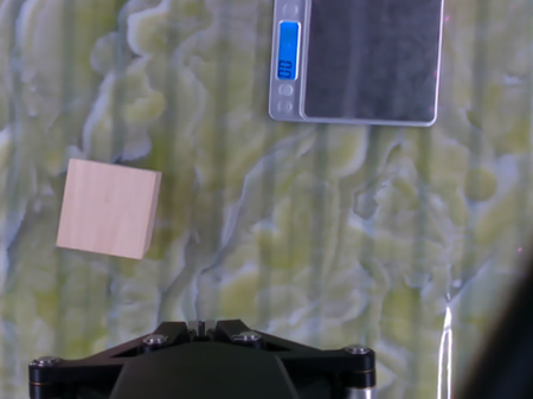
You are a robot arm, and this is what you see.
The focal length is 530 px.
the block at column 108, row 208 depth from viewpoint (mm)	362
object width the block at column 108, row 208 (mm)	62
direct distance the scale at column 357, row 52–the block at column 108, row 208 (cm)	21.9
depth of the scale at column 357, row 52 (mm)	405
